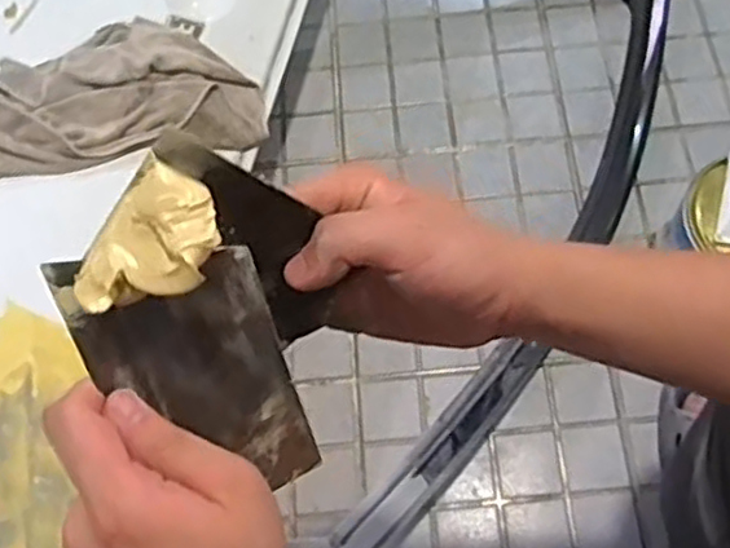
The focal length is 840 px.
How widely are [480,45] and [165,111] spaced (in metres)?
0.538

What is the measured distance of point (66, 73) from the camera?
97.2 cm

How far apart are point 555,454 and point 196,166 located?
81.2cm

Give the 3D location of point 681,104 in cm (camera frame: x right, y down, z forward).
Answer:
(47.3, -25.5, 122.1)

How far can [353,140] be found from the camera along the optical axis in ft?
4.011

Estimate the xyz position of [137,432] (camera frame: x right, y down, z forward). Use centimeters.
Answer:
(-8.9, 6.2, 34.0)

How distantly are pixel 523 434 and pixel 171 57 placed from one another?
614 millimetres

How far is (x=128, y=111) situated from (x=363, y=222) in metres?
0.681

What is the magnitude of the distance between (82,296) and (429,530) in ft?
2.473

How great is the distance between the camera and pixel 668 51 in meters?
1.257

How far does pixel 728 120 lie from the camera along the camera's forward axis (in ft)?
3.943

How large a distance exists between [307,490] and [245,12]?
0.601 meters

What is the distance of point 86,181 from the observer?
933 millimetres

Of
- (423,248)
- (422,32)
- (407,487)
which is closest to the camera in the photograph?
(423,248)

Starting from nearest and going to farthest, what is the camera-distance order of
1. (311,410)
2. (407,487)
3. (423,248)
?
(423,248) < (407,487) < (311,410)

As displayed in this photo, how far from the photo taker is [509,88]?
1.242 meters

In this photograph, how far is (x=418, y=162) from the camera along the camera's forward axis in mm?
1198

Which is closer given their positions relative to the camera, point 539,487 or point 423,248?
point 423,248

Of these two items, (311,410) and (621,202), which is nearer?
(311,410)

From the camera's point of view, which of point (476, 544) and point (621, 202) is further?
point (621, 202)

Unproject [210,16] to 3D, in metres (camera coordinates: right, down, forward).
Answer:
(-0.195, -0.327, 1.055)

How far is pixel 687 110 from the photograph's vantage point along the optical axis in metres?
1.217

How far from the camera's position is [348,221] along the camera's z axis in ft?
1.171
